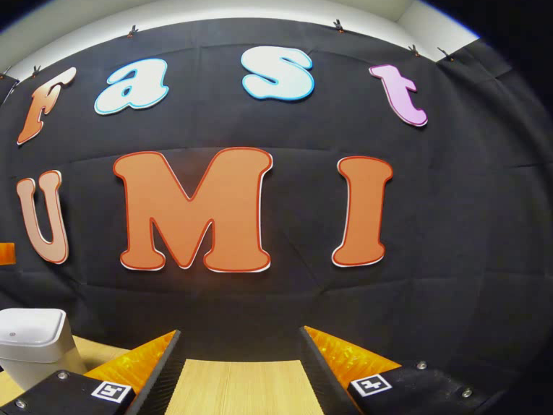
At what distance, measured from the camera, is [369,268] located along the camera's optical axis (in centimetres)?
56.8

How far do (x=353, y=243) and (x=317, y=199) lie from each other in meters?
0.156

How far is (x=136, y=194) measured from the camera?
0.463 meters

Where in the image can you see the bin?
(25, 337)

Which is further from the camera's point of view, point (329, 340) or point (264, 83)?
point (264, 83)

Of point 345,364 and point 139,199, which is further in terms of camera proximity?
point 139,199

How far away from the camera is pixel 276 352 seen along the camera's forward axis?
55.3 centimetres

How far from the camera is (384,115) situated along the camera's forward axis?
563mm

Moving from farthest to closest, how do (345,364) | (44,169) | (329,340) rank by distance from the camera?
(44,169) → (329,340) → (345,364)

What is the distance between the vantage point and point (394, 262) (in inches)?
22.83

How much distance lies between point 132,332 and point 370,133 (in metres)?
0.909

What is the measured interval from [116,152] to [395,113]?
0.765m

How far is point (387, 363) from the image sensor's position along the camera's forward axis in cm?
8.1

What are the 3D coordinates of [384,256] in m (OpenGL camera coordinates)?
(0.296, -0.138, -0.572)

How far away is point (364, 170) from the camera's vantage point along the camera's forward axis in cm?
54.7

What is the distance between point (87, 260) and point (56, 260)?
0.131 m

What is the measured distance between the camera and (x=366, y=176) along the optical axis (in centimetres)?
54.8

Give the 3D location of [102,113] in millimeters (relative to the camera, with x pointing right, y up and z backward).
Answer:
(-452, 316, -460)
